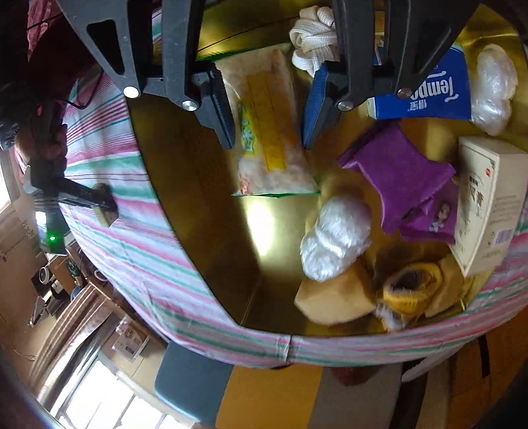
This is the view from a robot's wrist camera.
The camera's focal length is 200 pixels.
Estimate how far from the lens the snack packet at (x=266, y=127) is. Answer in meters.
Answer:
Approx. 0.103 metres
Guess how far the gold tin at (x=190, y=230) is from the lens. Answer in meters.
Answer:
Approx. 0.159 metres
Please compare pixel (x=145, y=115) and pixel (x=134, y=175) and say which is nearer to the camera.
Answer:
Pixel (x=145, y=115)
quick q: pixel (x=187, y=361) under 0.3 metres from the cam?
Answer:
No
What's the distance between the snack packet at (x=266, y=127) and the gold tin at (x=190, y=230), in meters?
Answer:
Approx. 0.106 metres
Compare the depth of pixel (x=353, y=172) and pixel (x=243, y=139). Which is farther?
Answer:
Pixel (x=353, y=172)
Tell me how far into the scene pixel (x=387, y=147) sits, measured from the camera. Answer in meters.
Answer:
Approx. 0.096 metres
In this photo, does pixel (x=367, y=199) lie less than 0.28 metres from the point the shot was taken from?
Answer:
Yes
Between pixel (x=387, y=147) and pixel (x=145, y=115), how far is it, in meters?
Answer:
Approx. 0.158 metres
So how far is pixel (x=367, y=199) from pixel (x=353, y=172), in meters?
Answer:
Approx. 0.026 metres
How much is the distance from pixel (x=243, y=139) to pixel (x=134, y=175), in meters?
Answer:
Approx. 0.185 metres
